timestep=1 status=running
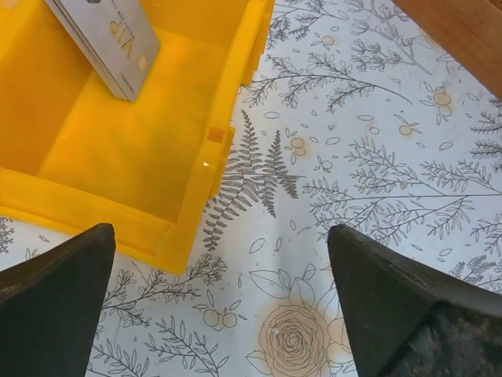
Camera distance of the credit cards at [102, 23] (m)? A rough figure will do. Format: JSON {"value_m": 0.22}
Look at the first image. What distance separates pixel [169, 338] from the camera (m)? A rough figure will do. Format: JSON {"value_m": 0.21}
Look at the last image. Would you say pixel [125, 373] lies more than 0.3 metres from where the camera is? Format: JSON {"value": false}
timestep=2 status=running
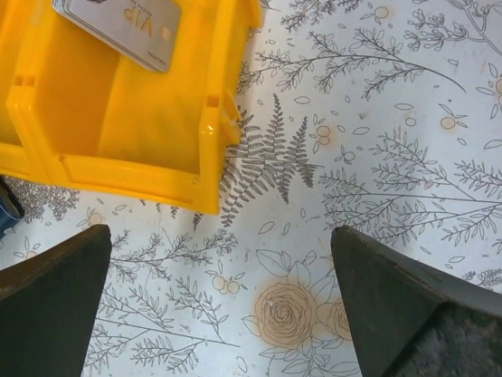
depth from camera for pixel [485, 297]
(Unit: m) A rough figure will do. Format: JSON {"value_m": 0.08}
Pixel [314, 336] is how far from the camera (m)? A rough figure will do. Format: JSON {"value_m": 0.25}
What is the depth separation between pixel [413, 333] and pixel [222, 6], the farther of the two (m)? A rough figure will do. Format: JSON {"value_m": 0.13}
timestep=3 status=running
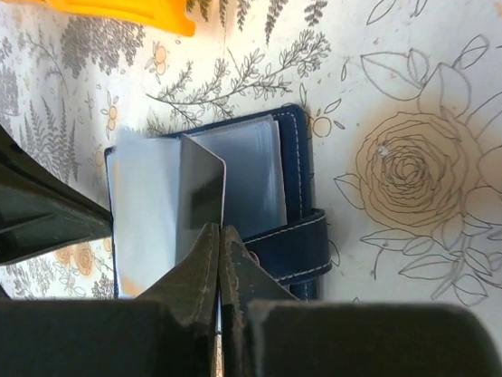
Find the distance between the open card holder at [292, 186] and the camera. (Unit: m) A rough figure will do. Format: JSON {"value_m": 0.16}
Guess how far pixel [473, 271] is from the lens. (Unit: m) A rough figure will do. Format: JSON {"value_m": 0.13}
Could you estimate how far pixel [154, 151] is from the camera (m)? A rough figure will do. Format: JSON {"value_m": 0.21}
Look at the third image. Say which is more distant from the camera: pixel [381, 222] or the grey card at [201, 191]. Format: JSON {"value": "grey card at [201, 191]"}
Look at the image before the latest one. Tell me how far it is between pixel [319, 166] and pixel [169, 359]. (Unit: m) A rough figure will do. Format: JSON {"value_m": 0.17}
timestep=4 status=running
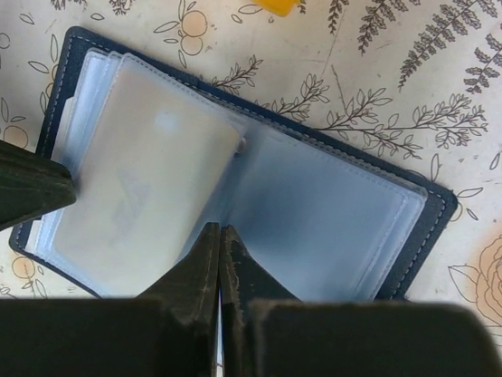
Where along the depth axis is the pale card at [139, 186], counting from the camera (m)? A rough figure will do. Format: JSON {"value_m": 0.15}
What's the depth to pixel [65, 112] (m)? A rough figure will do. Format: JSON {"value_m": 0.16}
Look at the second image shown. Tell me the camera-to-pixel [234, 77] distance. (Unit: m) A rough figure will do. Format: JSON {"value_m": 0.23}
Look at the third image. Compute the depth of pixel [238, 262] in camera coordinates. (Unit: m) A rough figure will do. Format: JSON {"value_m": 0.10}
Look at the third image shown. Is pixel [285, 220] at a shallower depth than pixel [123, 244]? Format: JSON {"value": true}
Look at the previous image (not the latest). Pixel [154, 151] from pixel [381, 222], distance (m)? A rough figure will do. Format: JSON {"value_m": 0.13}
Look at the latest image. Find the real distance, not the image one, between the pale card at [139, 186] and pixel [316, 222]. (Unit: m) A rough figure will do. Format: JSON {"value_m": 0.07}
